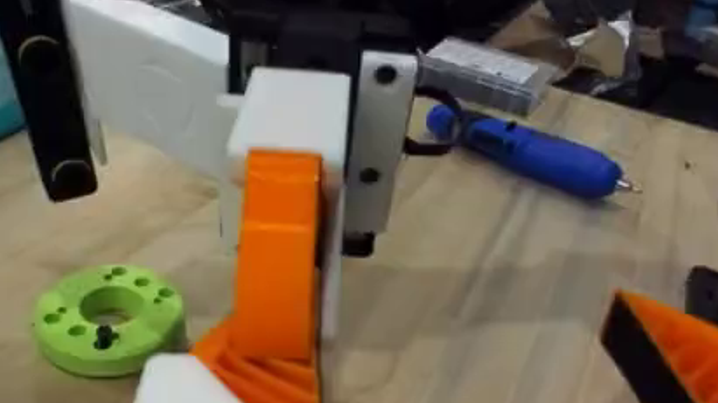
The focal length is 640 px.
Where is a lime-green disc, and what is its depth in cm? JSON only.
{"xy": [114, 297], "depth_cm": 41.0}
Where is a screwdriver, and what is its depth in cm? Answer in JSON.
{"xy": [552, 159], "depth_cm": 62.1}
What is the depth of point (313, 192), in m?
0.145
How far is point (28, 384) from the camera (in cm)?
36.0
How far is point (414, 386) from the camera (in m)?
0.398
